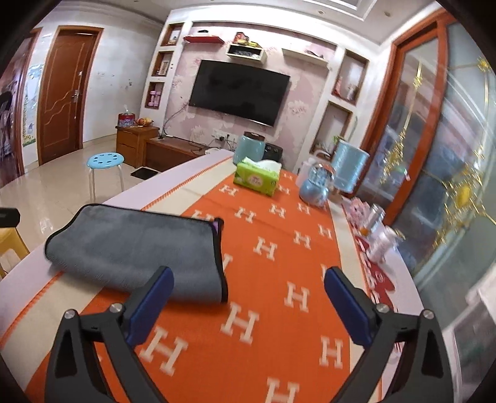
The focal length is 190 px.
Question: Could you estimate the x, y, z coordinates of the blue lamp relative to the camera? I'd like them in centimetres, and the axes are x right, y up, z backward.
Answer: (39.8, 20.3, -65.7)

